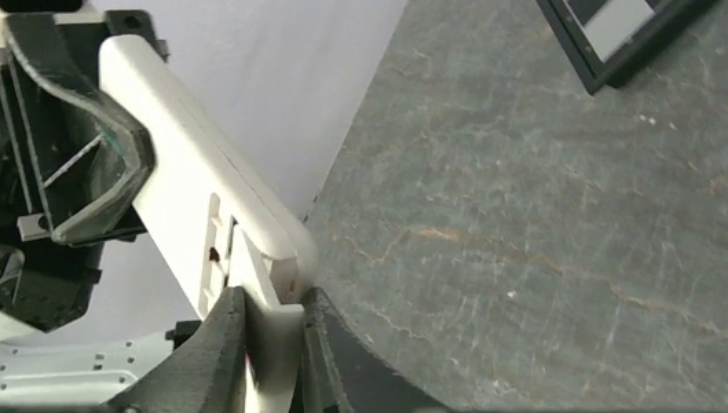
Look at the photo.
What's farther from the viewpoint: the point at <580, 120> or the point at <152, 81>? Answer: That's the point at <580, 120>.
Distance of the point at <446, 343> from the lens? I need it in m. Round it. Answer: It's 0.44 m away.
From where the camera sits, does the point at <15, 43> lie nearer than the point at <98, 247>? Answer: yes
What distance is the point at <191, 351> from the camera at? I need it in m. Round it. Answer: 0.10 m from the camera.
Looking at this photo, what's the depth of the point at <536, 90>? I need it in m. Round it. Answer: Close to 0.45 m.
